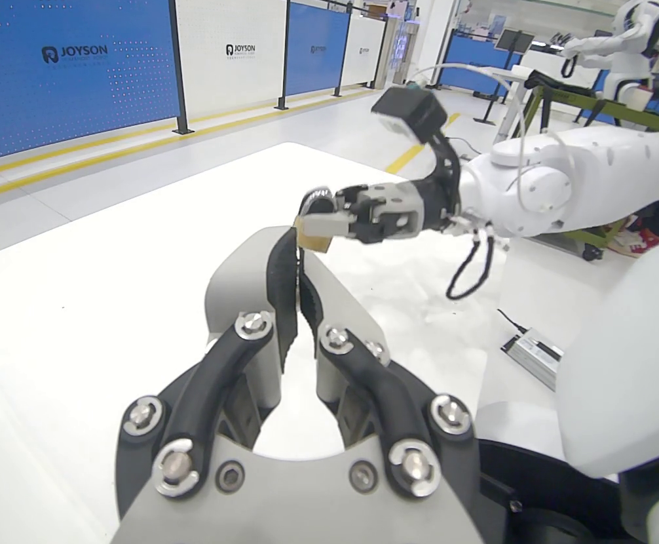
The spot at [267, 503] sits 6.0 cm from the camera.
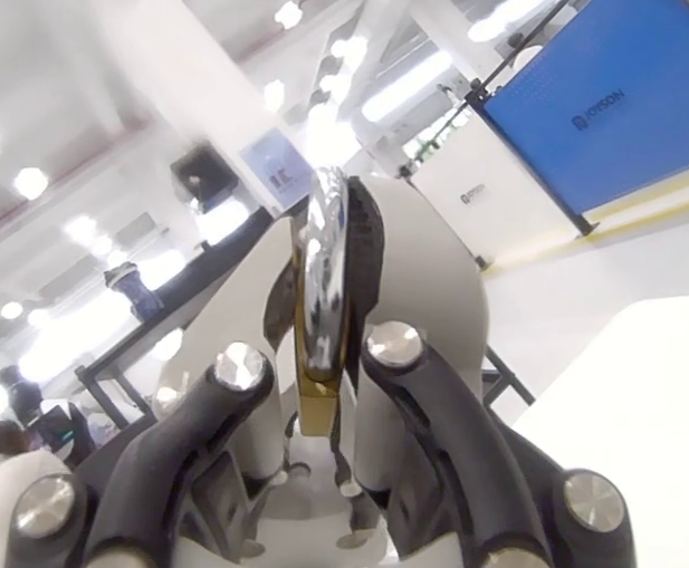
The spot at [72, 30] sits 380.3 cm from the camera.
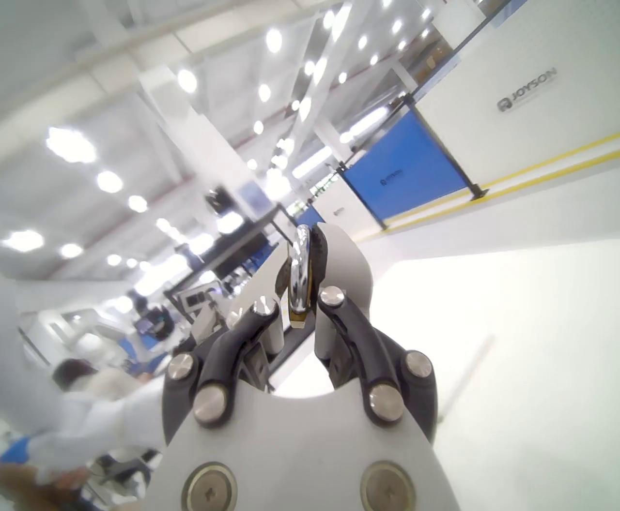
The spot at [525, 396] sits 23.7 cm from the camera.
